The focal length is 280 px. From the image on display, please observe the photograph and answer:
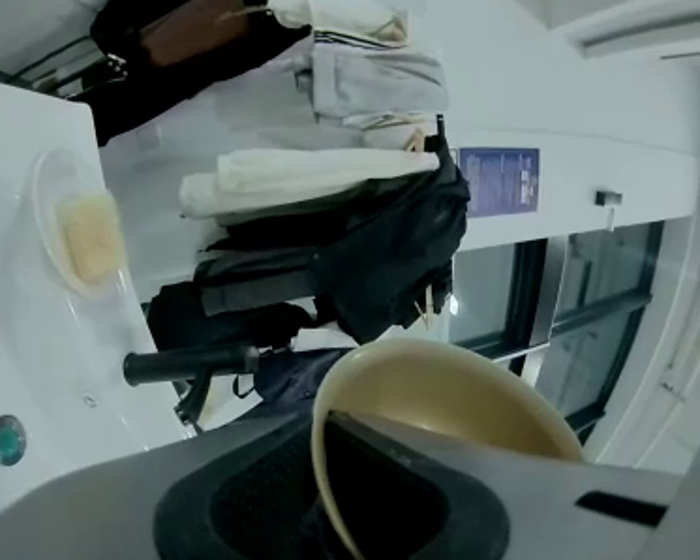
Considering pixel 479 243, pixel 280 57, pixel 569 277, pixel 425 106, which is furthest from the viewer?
pixel 569 277

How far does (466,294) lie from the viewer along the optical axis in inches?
72.85

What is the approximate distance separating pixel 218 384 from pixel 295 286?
1.430ft

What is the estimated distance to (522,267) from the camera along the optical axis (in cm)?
186.0

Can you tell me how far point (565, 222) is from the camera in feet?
4.435

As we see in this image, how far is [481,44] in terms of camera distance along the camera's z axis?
0.952m

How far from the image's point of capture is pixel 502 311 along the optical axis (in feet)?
6.573

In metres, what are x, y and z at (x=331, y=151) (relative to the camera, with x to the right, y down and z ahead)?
(-0.040, -0.305, 0.634)

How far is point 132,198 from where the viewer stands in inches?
34.38

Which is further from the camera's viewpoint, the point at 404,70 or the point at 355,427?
the point at 404,70

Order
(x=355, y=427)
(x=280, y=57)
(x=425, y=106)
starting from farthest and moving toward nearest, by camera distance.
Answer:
(x=425, y=106)
(x=280, y=57)
(x=355, y=427)

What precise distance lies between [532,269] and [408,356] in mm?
2063

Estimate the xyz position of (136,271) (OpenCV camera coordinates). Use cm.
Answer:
(-87.1, -3.3, 96.9)

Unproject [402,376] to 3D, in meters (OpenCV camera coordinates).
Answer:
(0.027, 0.048, 0.138)

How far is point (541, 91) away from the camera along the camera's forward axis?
42.42 inches

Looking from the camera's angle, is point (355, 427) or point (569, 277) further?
point (569, 277)

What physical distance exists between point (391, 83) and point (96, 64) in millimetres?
824

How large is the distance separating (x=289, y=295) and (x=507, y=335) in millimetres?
1973

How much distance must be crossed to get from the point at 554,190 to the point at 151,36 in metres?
1.712

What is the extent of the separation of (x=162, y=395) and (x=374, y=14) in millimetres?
974

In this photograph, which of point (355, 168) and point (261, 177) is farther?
point (355, 168)

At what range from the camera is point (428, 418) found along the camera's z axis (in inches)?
5.58

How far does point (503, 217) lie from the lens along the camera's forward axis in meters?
1.233
